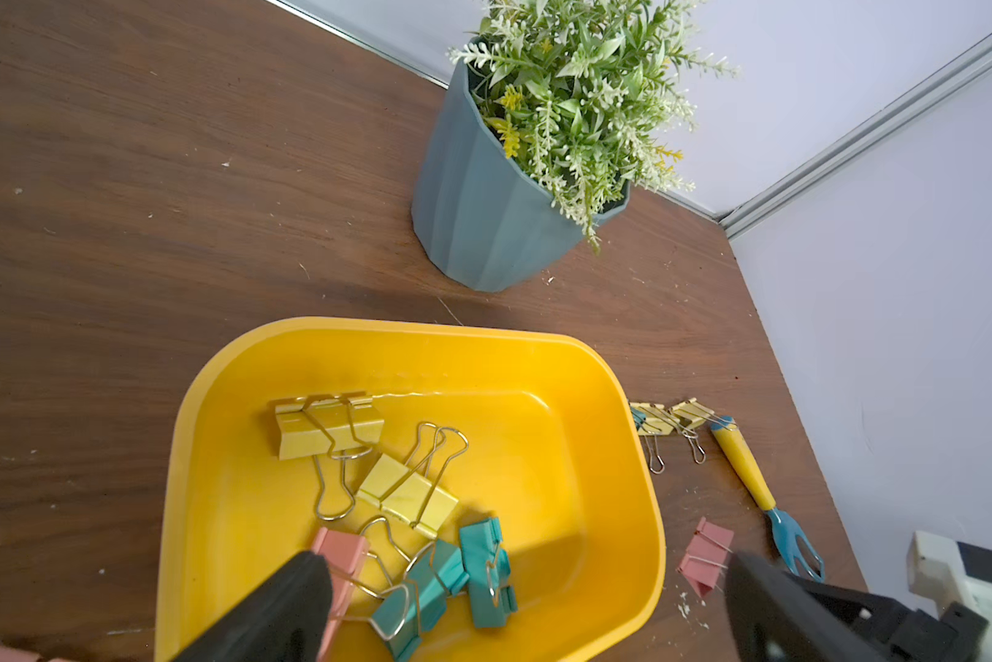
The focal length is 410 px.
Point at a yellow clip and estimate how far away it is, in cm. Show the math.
Location: (396, 489)
Edges: (396, 517), (447, 427)
Apparent size = sqrt((447 - 396)**2 + (517 - 427)**2) = 103 px
Actual size ~ 5.9 cm
Depth = focal length * actual size / apparent size = 410 * 5.9 / 103 = 23.5 cm
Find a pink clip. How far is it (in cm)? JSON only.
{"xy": [343, 548], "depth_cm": 20.2}
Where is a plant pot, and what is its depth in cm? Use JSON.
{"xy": [494, 230], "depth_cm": 26.6}
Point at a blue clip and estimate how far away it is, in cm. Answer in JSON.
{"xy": [486, 561], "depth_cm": 23.7}
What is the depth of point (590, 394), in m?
0.302
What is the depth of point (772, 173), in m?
0.643
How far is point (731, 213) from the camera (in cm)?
71.0
